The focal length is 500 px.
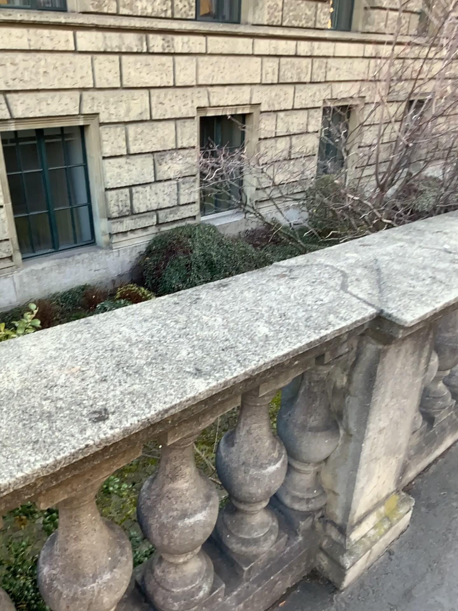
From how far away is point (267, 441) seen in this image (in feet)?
4.39

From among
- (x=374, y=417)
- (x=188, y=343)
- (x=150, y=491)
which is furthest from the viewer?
(x=374, y=417)

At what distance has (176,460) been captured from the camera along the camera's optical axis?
3.82ft

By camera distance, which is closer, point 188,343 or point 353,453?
point 188,343

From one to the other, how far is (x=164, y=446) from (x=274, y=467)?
354 millimetres

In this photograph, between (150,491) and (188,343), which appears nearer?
(188,343)

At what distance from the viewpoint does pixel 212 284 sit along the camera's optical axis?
46.9 inches

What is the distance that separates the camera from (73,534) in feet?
3.31

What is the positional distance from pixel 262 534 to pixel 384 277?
0.84m

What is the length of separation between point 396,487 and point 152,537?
112 cm

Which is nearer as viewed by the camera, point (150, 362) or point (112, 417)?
point (112, 417)

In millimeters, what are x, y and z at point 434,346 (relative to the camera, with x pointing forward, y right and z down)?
(1578, 647, 148)

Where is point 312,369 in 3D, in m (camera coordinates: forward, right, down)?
(1.44, 0.24, 0.20)

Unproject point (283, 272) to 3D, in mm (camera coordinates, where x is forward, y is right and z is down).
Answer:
(1286, 143, -68)

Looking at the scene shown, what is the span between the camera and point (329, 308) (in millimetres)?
1134

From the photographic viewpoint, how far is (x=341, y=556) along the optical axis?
1.66 metres

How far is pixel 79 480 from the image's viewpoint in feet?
2.90

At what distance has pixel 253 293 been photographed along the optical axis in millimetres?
1159

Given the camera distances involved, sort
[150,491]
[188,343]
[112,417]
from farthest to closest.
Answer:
[150,491]
[188,343]
[112,417]

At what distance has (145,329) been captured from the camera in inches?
37.9

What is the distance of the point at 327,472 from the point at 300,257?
0.71 m

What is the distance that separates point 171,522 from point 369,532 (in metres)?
0.89

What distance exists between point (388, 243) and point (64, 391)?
1156mm
